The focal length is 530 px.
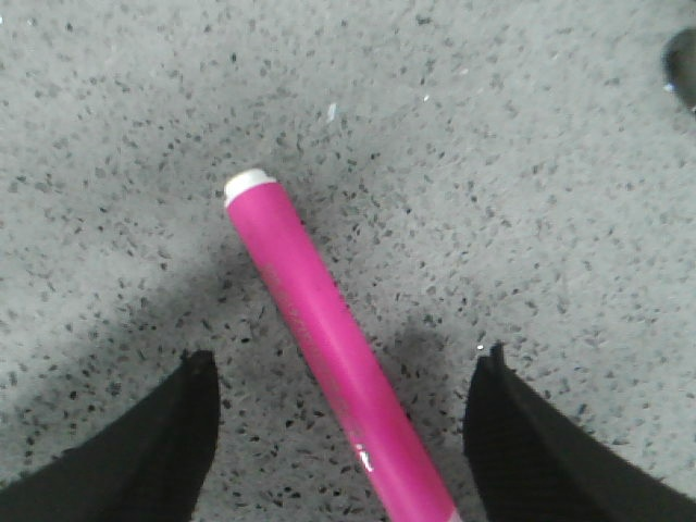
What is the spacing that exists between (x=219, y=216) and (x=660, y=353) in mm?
128

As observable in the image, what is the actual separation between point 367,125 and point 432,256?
4.2 cm

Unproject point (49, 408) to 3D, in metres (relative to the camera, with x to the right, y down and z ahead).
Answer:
(-0.072, 0.041, 0.130)

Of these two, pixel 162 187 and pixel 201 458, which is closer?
pixel 201 458

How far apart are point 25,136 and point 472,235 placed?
0.404 ft

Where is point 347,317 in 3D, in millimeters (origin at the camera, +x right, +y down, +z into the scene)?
(0, 19, 133)

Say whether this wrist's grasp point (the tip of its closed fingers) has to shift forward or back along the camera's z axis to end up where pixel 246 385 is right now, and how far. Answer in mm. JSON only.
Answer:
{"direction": "forward", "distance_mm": 21}

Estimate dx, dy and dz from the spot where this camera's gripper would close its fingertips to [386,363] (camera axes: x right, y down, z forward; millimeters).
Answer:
(11, 0, 27)

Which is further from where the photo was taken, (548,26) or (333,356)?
(548,26)

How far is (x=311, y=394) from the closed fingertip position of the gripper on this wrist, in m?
0.025

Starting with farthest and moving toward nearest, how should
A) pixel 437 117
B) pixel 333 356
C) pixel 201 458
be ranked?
pixel 437 117, pixel 333 356, pixel 201 458

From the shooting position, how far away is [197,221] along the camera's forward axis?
0.144 metres

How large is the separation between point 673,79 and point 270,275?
0.139 metres

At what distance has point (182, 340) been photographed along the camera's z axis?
13.7cm

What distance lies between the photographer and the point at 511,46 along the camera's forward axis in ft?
0.543

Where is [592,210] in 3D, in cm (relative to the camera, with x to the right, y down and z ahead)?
(7.1, -0.8, 15.8)

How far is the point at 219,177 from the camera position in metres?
0.147

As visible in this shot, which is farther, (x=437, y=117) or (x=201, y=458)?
(x=437, y=117)

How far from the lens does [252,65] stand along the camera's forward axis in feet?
0.506

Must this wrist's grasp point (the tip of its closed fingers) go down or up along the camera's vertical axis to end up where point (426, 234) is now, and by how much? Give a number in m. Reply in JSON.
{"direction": "up", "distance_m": 0.034}

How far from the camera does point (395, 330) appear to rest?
0.145 m

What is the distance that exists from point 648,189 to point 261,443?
132 millimetres

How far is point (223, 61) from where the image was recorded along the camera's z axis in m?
0.153

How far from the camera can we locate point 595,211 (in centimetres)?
15.8

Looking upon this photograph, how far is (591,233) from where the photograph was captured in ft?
0.512

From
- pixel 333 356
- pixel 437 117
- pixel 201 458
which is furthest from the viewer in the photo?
pixel 437 117

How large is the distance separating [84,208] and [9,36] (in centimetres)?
5.3
